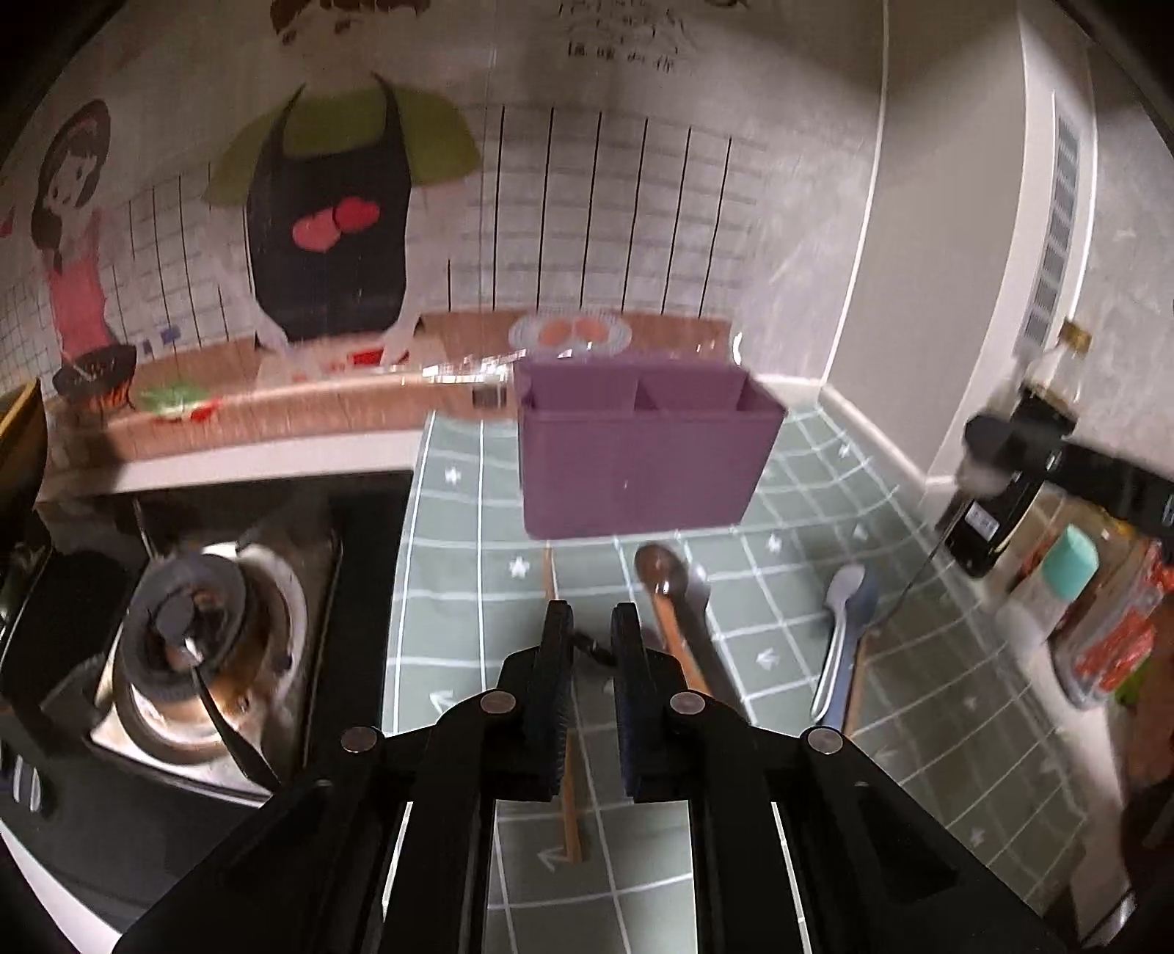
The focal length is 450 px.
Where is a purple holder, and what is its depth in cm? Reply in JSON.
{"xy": [625, 445], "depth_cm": 28.3}
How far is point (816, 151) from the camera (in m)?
0.312
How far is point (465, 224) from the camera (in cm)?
32.8
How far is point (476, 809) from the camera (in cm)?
5.3
